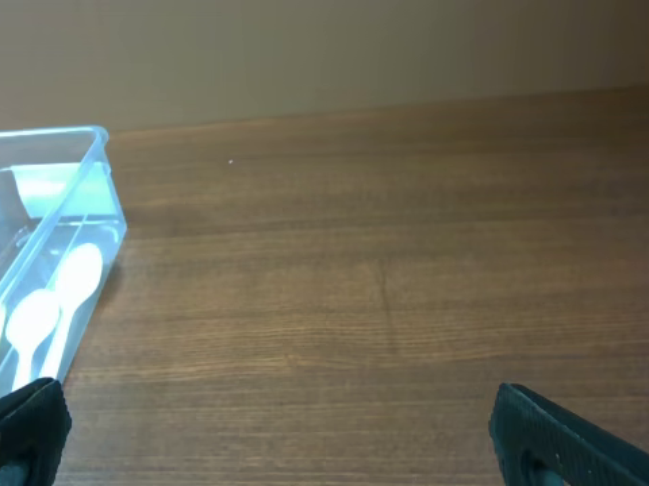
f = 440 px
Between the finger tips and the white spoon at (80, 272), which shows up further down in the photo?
the finger tips
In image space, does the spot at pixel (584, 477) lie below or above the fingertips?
below
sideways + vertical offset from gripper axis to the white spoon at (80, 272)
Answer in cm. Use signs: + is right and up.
-16.4, -10.0
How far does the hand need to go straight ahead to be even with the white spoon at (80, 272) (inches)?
9.5
